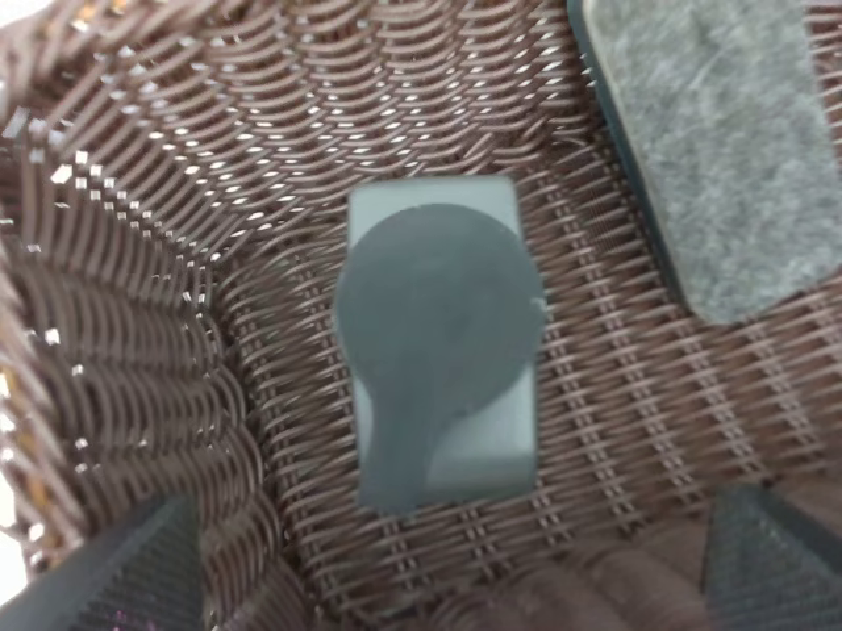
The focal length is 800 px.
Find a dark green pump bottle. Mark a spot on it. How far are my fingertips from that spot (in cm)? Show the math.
Where the fingertips would meet: at (449, 516), depth: about 12.4 cm
Dark green pump bottle: at (441, 347), depth: about 12.3 cm
Forward = object depth - fingertip depth = 12.3 - 12.4 = -0.1 cm
Right of the fingertips: about -0.1 cm
Down from the fingertips: about -2.6 cm
Straight-line distance = sqrt(forward^2 + right^2 + down^2) = sqrt((-0.1)^2 + (-0.1)^2 + (-2.6)^2) = 2.6 cm
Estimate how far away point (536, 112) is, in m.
0.257
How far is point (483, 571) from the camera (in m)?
0.247
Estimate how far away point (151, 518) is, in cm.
10.8
